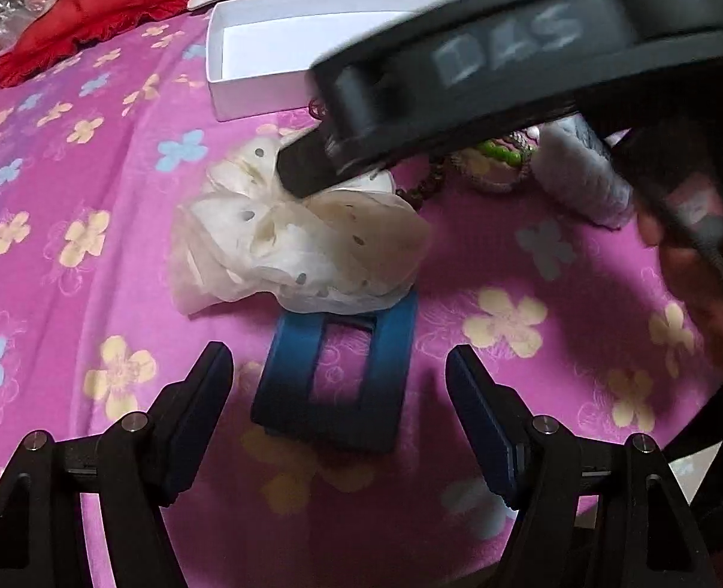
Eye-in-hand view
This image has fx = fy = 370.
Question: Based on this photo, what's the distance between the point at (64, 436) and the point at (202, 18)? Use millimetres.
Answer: 442 mm

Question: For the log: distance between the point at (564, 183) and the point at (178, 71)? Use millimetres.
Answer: 315 mm

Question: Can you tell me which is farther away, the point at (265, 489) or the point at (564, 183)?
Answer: the point at (564, 183)

